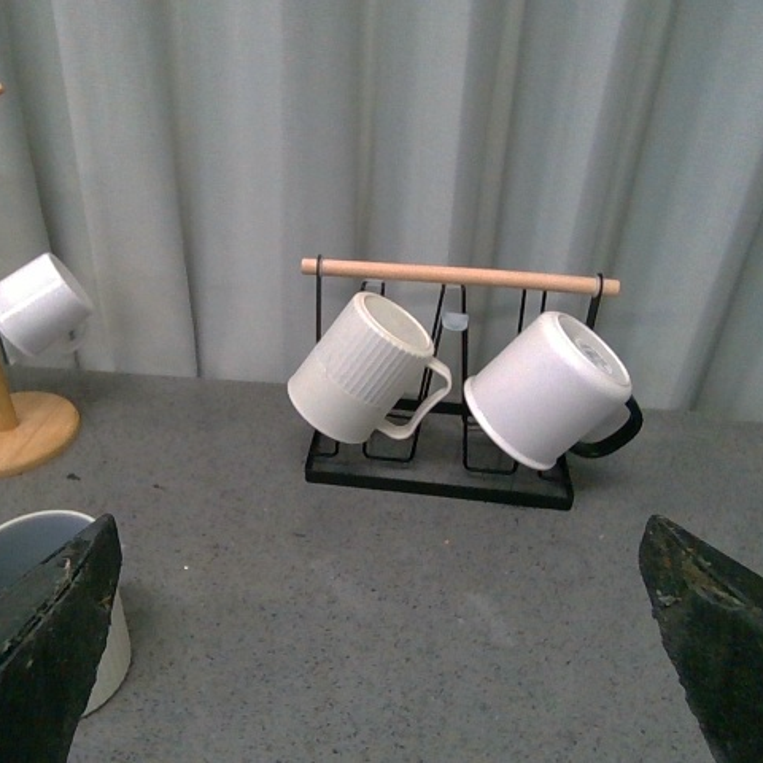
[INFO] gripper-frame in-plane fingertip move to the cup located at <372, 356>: 3.3 centimeters to the right / 14.3 centimeters down
